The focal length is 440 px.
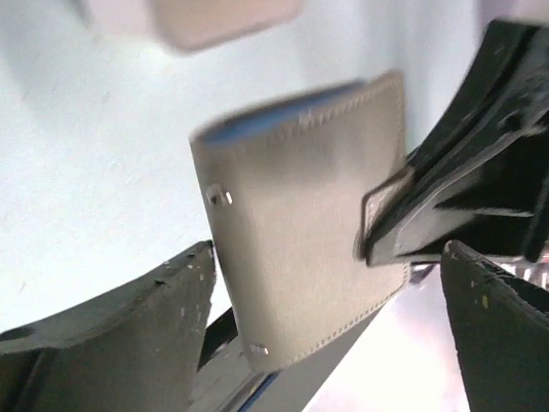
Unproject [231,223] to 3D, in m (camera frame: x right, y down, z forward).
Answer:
(-0.013, 0.005, 0.138)

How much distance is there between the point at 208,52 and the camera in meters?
0.278

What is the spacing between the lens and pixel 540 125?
16.8 cm

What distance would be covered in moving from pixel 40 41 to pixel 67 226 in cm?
8.7

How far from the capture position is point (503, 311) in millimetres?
91

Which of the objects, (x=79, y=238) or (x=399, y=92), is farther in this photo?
(x=79, y=238)

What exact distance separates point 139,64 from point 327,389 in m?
0.331

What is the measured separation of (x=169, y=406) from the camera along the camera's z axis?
0.112m

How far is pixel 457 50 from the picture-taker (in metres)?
0.568

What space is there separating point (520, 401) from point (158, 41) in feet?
0.580

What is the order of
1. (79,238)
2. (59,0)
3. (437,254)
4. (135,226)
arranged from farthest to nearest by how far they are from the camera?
(135,226), (79,238), (59,0), (437,254)

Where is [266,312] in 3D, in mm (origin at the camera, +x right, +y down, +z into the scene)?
(-2, 38, 161)

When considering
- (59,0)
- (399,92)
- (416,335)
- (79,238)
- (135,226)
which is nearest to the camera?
(399,92)

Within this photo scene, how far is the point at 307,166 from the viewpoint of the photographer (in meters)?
0.143

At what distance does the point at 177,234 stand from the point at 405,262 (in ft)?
0.473

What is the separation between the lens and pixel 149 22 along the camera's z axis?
0.598 ft

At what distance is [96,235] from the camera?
24.3 cm

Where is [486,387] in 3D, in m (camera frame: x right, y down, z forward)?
(0.051, 0.044, 0.101)

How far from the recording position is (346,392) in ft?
1.479

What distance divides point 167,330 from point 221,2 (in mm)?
153

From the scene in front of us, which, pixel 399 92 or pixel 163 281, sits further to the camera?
pixel 399 92

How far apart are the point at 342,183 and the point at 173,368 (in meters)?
0.080
